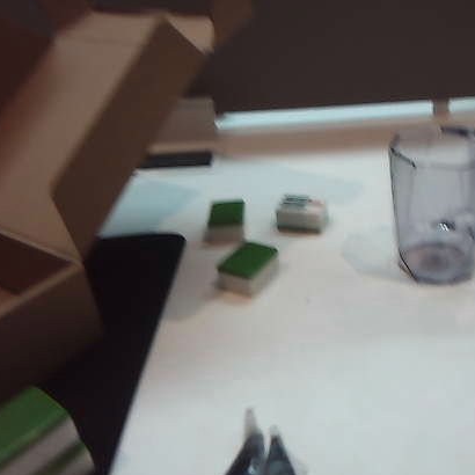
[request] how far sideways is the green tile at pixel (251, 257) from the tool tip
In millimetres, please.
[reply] Left 47 mm
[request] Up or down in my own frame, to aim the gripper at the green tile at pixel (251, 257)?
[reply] Down
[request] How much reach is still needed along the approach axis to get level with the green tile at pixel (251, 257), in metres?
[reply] 0.29 m
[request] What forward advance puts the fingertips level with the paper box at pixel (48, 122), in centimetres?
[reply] 36 cm
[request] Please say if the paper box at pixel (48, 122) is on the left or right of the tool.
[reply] Left
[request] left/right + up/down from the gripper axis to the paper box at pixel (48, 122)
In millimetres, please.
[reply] Left 220 mm; down 66 mm
